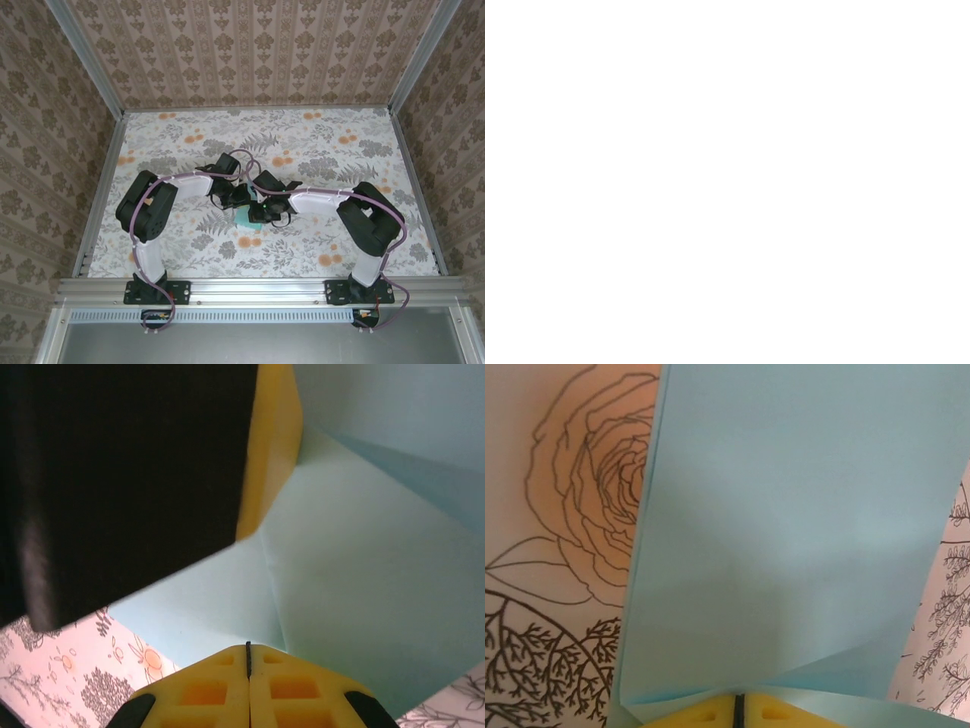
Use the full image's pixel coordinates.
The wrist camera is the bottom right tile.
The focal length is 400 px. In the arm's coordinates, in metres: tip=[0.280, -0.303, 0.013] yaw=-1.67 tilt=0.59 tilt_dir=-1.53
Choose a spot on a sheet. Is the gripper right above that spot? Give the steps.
Sheet: pixel (807, 505)
Going straight down, the gripper lands at: (736, 710)
Gap right in the image ≈ 0.017 m
Gap up in the image ≈ 0.047 m
Image right, in the arm's axes = (cos(yaw), sin(yaw)) = (cos(-1.67), sin(-1.67)) = (-0.099, -0.995)
Image up, in the arm's axes = (-sin(yaw), cos(yaw)) = (0.995, -0.099)
Move = gap right × image right + gap up × image up = 0.017 × (-0.099, -0.995) + 0.047 × (0.995, -0.099) = (0.045, -0.022) m
Target = tip + move = (0.280, -0.303) + (0.045, -0.022) = (0.325, -0.325) m
Distance to move = √(0.045² + (-0.022)²) = 0.050 m
Lined up (within 0.02 m)? 0.050 ≥ 0.02, so no
